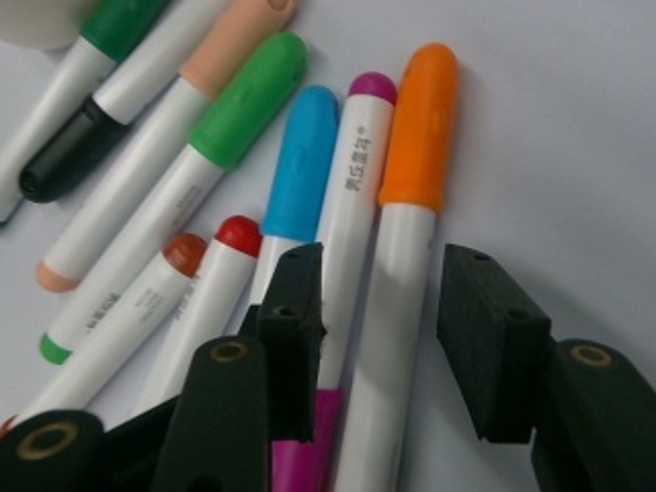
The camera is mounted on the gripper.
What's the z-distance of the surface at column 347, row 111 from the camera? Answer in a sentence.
The range from the camera to the surface at column 347, row 111 is 13.1 centimetres.
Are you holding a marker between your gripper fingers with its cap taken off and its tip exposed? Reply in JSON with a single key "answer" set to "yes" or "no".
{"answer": "no"}
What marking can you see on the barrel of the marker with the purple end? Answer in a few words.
dark printed characters
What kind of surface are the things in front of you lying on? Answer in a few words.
a plain white surface
